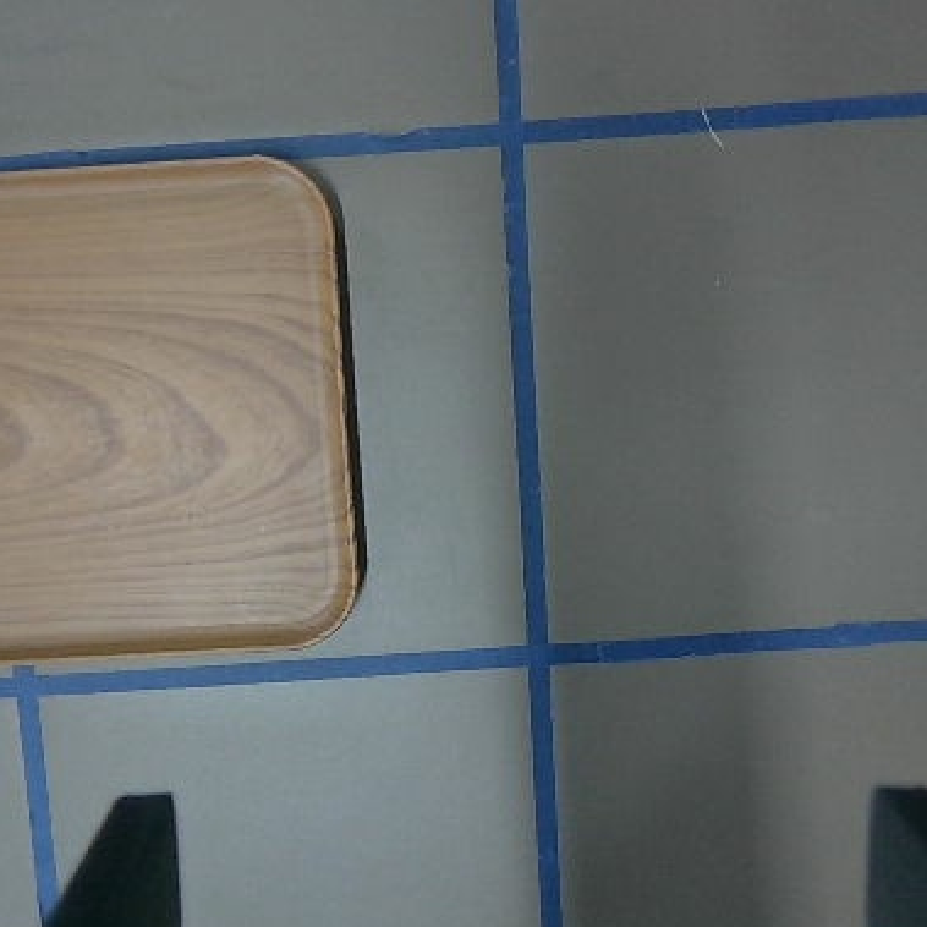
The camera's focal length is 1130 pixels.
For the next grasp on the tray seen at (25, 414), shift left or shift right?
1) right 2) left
2)

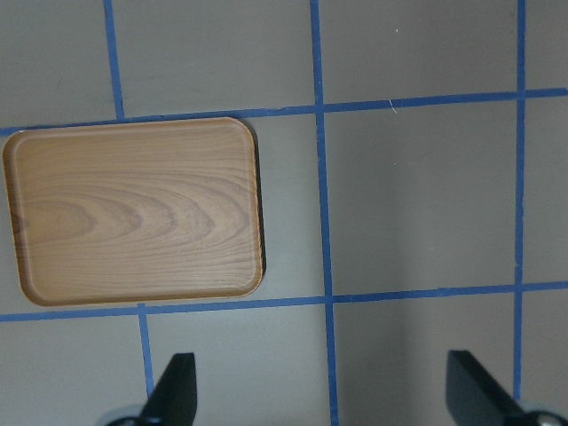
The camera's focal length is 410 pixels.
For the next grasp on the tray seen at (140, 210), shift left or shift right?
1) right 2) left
2)

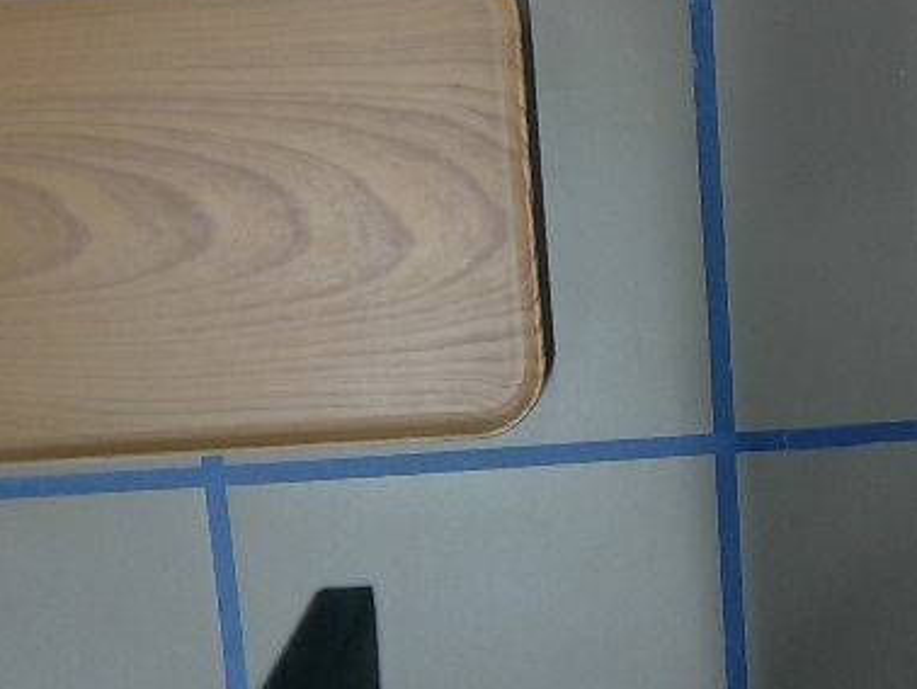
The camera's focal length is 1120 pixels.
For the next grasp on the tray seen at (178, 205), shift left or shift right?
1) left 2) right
1)

